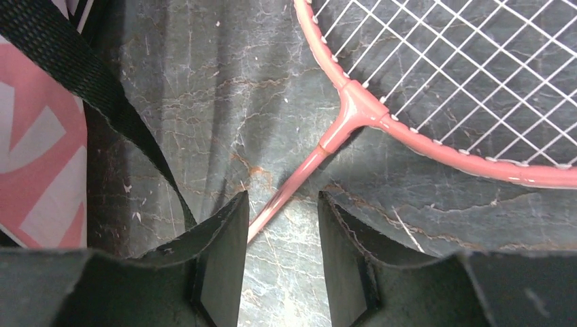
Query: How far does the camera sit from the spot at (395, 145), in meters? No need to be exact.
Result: 0.13 meters
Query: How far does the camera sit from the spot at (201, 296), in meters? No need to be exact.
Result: 0.06 meters
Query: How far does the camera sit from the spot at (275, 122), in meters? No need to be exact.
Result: 0.16 meters
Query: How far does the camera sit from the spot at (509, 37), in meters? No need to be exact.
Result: 0.11 meters
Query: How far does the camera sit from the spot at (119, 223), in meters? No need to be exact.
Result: 0.26 meters
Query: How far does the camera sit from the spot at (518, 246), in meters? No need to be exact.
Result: 0.12 meters
